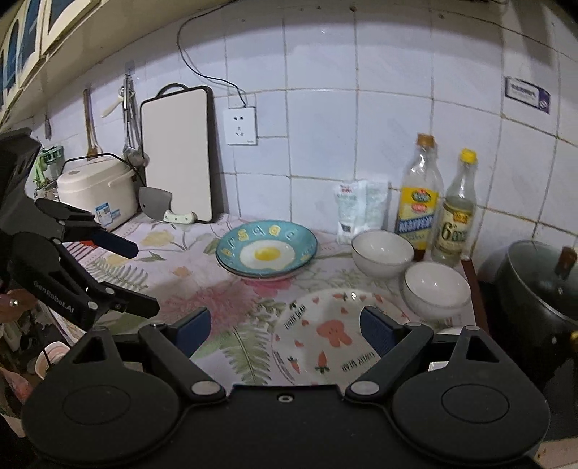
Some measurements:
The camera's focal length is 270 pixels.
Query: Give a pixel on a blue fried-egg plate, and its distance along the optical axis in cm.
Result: [266, 250], 57 cm
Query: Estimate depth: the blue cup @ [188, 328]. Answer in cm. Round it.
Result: I can't answer that: there isn't a blue cup in the photo.
